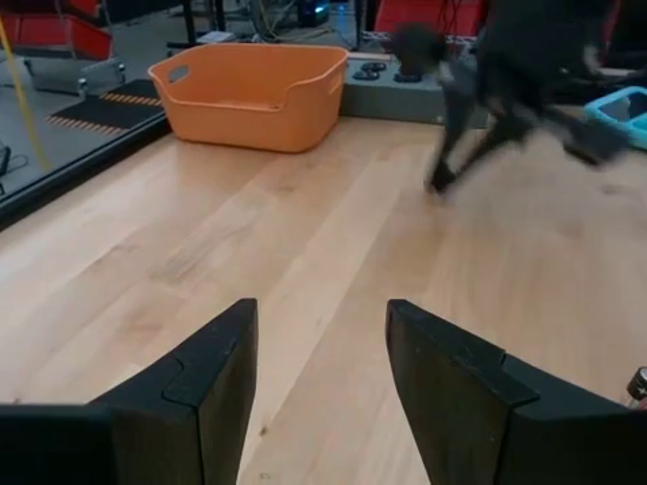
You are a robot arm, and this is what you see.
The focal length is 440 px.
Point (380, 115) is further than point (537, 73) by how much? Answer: Around 233 mm deeper.
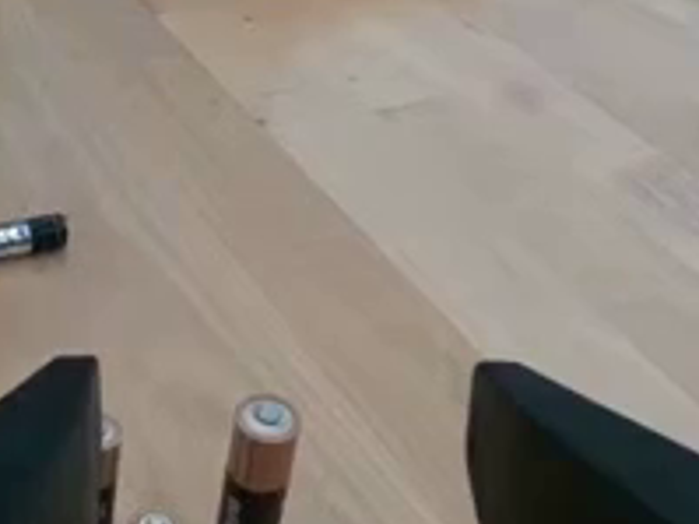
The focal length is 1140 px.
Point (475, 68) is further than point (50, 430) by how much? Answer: Around 402 mm deeper.
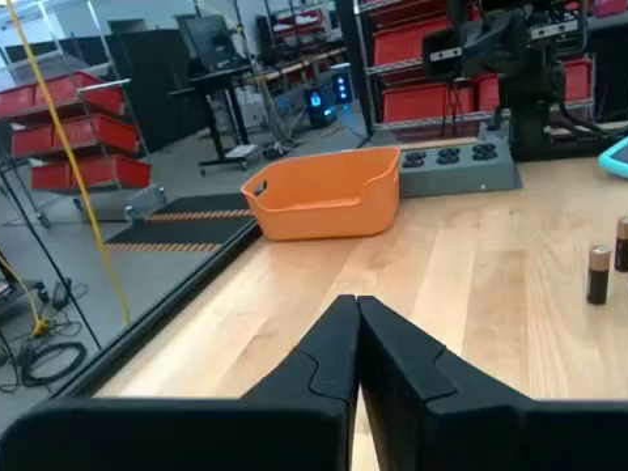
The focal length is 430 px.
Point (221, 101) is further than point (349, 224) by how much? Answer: Around 4199 mm deeper.
